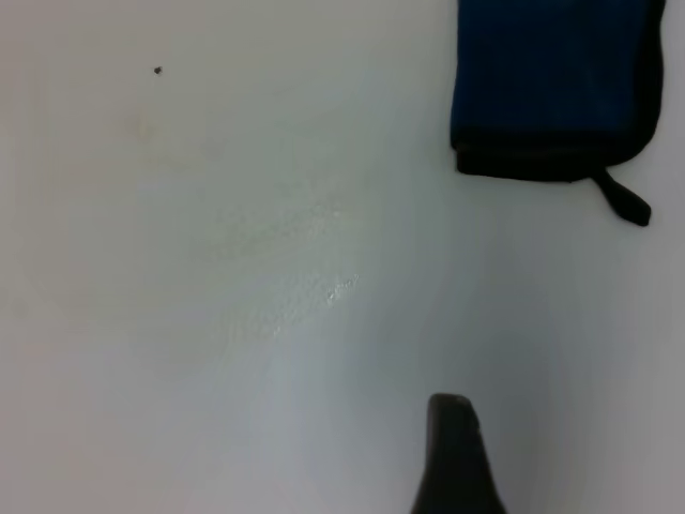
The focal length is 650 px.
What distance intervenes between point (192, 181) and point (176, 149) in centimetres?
2.0

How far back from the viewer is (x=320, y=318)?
0.348 m

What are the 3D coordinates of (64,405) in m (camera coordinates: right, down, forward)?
(-0.143, 0.075, 0.345)

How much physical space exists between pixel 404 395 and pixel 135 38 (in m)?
0.247

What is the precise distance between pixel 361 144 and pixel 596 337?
0.533 feet

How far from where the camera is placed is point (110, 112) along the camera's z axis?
0.363 m

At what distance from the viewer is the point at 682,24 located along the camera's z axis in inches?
14.34

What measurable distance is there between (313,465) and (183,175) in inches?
6.71

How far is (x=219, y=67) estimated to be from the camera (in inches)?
14.39

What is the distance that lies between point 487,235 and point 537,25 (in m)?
0.117

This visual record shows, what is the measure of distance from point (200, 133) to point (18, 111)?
0.101 m

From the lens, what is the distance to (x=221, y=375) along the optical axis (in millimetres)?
345

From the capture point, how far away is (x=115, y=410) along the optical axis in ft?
1.129

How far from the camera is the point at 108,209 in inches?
14.03

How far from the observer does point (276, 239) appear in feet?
1.159

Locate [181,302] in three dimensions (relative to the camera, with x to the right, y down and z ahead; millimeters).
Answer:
(-83, 21, 350)

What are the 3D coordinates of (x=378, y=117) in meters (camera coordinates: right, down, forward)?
(0.023, -0.080, 0.361)

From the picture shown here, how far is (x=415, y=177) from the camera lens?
1.170 ft
